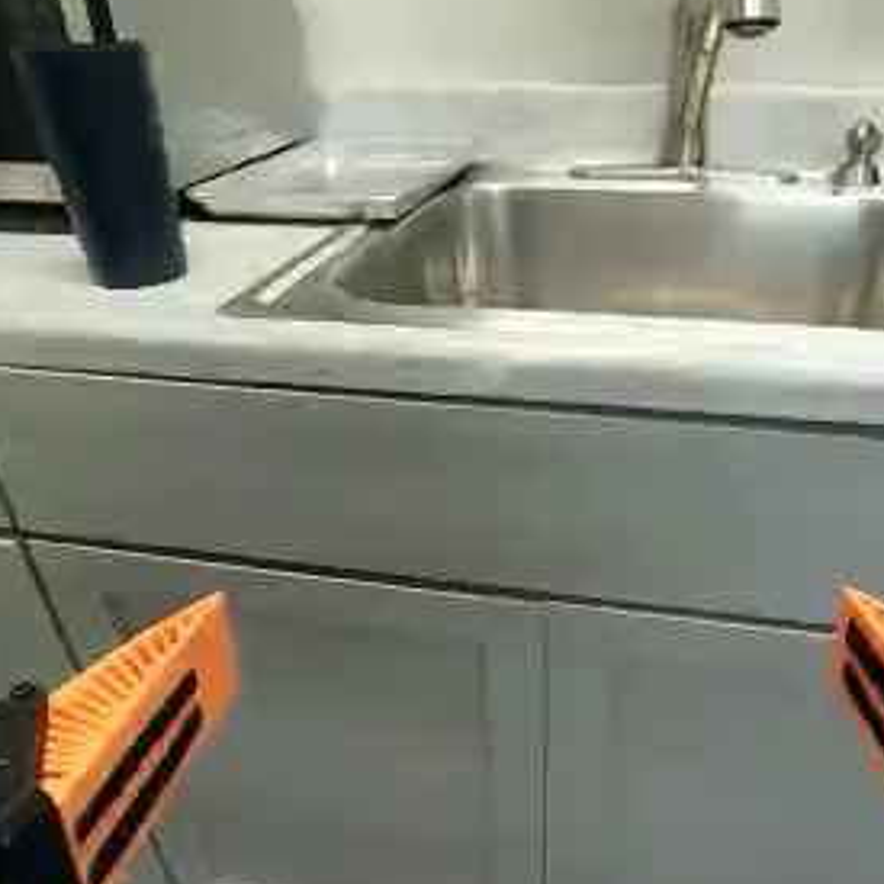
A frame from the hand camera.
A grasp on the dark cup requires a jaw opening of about 0.077 meters.
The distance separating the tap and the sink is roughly 0.218 meters.
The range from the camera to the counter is 0.472 meters.
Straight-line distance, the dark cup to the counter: 0.442 meters.
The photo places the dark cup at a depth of 0.539 meters.
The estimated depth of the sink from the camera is 0.861 meters.
